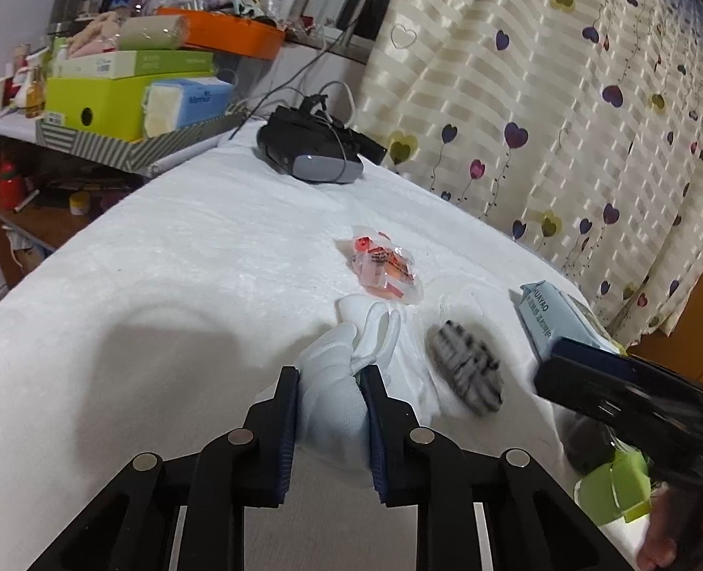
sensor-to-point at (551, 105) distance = 0.542 m
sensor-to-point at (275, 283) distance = 0.222 m
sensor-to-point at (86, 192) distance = 0.562 m
